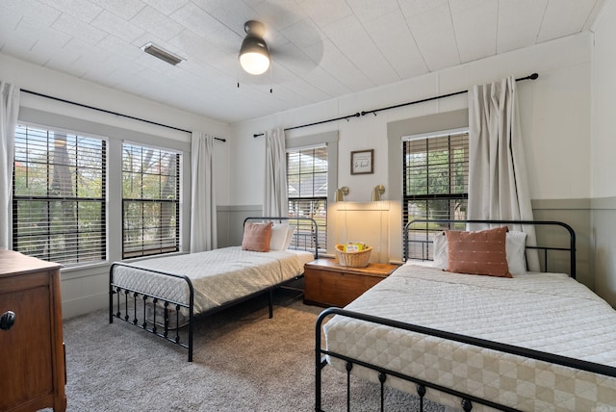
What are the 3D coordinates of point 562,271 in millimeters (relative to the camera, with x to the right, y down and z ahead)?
(2296, 595, 2543)

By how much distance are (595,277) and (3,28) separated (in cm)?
533

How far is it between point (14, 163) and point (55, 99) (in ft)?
2.57

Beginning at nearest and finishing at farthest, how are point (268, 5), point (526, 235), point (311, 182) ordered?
1. point (268, 5)
2. point (526, 235)
3. point (311, 182)

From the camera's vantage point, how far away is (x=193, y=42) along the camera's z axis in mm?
2510

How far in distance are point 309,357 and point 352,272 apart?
43.5 inches

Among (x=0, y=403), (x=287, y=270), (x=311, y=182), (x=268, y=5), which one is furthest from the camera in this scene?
(x=311, y=182)

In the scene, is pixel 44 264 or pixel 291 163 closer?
pixel 44 264

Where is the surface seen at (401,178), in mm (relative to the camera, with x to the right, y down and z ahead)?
(1124, -329, 3377)

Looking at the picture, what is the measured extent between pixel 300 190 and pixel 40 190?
3.02 m

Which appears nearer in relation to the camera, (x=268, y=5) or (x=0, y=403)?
(x=0, y=403)

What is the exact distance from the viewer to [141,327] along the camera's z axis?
264cm

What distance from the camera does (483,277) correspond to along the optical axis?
7.48 feet

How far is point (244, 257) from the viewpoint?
335 cm

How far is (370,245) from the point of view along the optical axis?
11.7 ft

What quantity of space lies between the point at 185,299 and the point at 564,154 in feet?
11.6

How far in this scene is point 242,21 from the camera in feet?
7.26

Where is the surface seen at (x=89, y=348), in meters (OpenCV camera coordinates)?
(-1.85, 1.21, 2.38)

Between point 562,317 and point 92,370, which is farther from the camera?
point 92,370

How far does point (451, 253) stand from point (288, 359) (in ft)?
5.45

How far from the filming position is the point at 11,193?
2.74 metres

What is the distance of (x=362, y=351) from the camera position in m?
1.36

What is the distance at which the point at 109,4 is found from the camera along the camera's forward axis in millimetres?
2049
